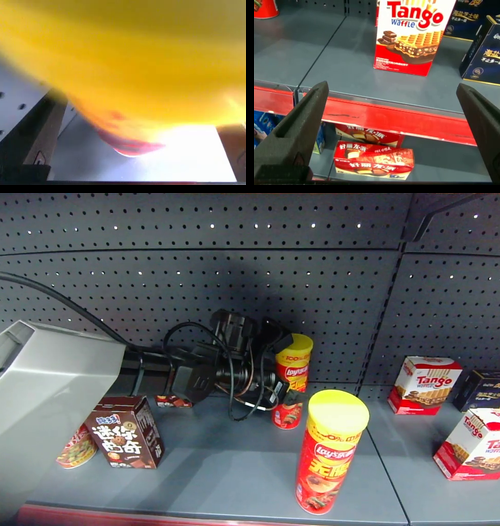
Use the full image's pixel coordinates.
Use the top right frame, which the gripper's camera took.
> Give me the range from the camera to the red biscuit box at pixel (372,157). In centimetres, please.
approx. 50.7 cm
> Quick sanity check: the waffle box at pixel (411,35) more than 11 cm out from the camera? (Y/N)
Y
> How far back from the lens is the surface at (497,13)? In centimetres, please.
approx. 38.0 cm
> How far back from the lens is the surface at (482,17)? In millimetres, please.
approx. 390 mm
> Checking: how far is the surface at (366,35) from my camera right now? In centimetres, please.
approx. 39.2 cm
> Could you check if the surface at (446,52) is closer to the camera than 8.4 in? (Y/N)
N
